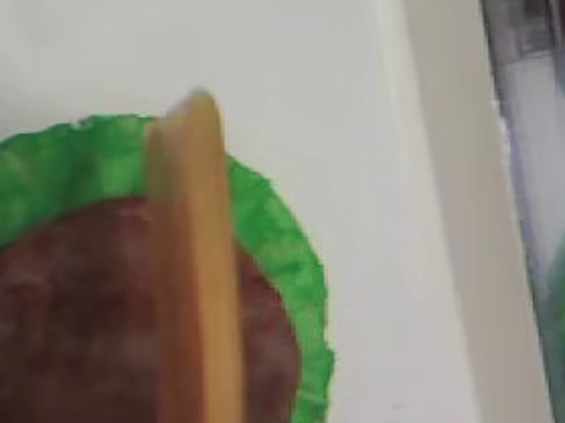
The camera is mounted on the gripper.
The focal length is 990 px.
Operator: Tell me the distance from the camera to the spot at pixel <241, 260>.
A) 13.0 cm B) 3.7 cm C) 24.6 cm D) 6.9 cm
Robot: C)
Operator: nearer the camera? the spot at pixel <124, 25> or the spot at pixel <519, 140>
A) the spot at pixel <519, 140> B) the spot at pixel <124, 25>
Robot: B)
Operator: What's the range from the camera to the spot at pixel <310, 57>?
A) 44.4 cm B) 30.5 cm C) 14.4 cm D) 20.9 cm
Robot: B)
